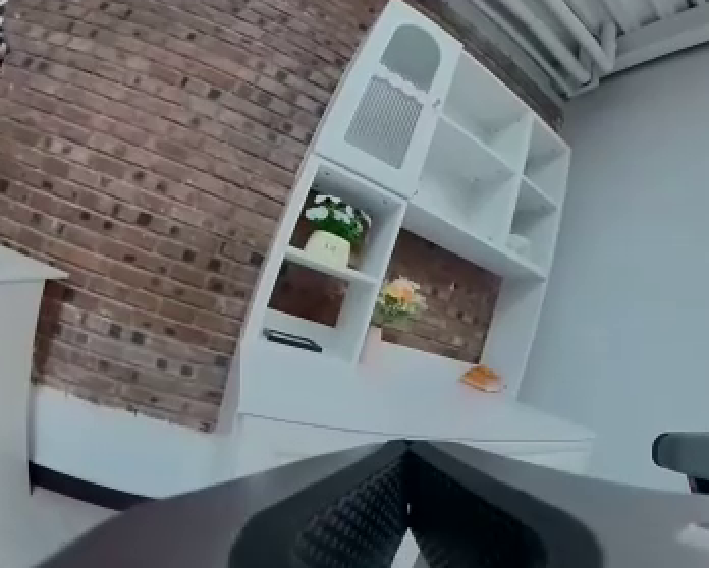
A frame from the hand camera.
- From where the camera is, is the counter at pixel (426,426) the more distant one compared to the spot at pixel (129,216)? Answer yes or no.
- no
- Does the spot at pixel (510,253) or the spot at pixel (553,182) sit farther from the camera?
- For the spot at pixel (510,253) versus the spot at pixel (553,182), the deeper object is the spot at pixel (553,182).
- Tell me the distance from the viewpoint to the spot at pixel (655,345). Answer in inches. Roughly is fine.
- In camera coordinates, the spot at pixel (655,345) has a depth of 35 in.
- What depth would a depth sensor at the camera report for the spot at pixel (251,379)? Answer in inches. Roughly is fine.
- Relative to the camera, the spot at pixel (251,379) sits at a depth of 19 in.
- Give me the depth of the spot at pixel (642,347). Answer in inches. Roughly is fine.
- Measured from the camera, the spot at pixel (642,347) is 36 in away.
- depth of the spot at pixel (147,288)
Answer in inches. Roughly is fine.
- The image puts the spot at pixel (147,288) at a depth of 36 in.
